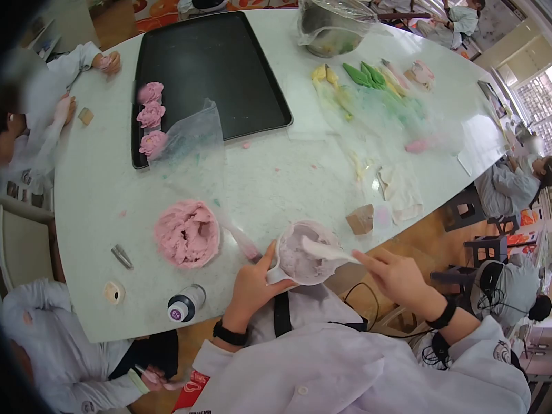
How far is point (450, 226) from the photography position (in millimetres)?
1443

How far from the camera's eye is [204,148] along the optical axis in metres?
0.365

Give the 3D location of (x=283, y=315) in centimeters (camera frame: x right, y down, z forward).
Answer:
(1.0, 21.3, 37.8)

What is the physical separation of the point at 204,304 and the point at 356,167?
0.465m

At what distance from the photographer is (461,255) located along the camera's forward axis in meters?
1.503

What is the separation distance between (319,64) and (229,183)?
1.537 feet

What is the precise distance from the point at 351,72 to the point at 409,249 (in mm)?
1421

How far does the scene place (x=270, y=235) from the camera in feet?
1.442

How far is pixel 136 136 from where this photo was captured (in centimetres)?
41.1

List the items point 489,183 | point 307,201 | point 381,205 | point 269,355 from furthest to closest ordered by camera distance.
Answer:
point 489,183, point 307,201, point 381,205, point 269,355

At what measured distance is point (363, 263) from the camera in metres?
0.316

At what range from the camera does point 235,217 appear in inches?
17.10

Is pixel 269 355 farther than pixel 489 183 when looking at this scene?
No

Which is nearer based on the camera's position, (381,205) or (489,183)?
(381,205)

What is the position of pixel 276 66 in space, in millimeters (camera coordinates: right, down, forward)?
(-11, -405, 519)

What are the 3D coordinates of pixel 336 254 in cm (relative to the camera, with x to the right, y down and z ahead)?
(9.8, 7.9, 33.6)

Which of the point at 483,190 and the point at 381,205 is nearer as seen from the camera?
the point at 381,205

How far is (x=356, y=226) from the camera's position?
437 millimetres

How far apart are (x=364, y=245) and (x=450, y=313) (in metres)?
0.268

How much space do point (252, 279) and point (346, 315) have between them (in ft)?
0.768

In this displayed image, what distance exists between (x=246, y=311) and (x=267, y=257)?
0.328ft

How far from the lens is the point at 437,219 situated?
1.419 m

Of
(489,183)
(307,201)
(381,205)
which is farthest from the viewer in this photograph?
(489,183)
